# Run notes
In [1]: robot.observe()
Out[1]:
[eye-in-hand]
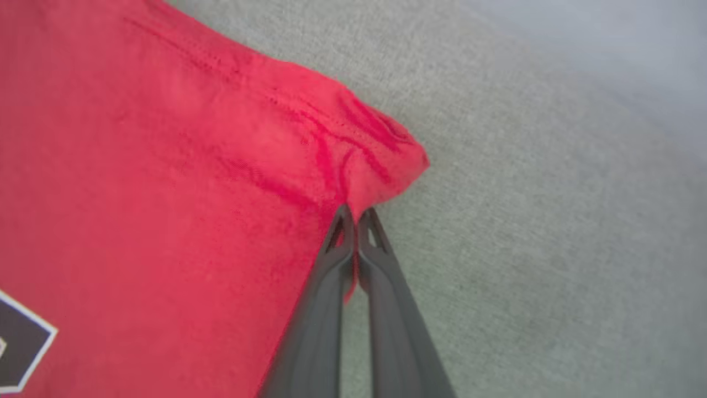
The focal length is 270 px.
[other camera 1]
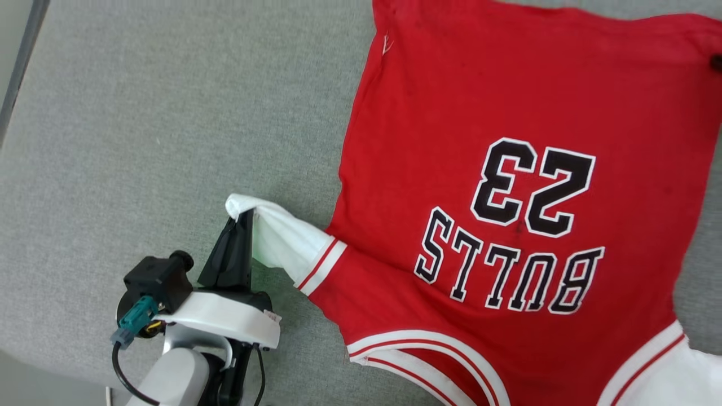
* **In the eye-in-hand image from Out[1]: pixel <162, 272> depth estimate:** 12.9 centimeters.
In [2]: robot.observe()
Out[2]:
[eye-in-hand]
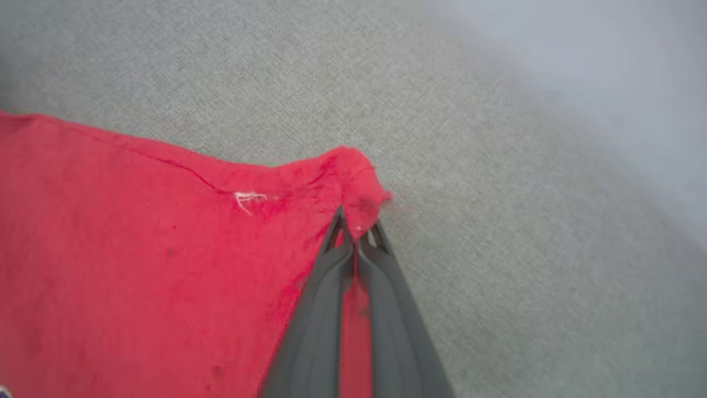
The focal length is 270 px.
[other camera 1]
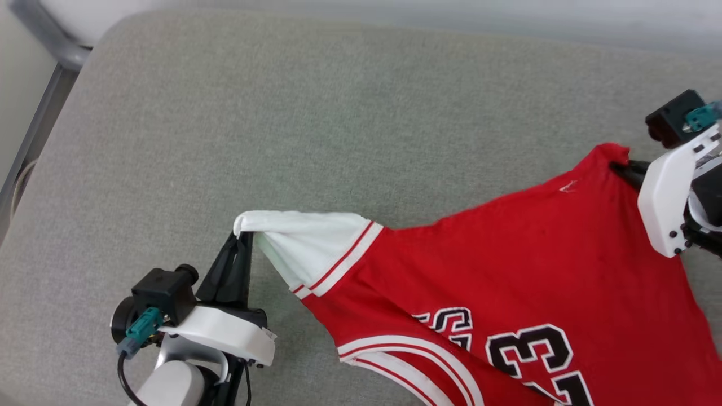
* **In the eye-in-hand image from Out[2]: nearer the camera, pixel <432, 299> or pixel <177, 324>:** Pixel <177, 324>.
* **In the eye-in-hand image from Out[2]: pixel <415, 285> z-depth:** 16.7 centimeters.
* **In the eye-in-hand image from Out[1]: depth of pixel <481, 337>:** 14.1 centimeters.
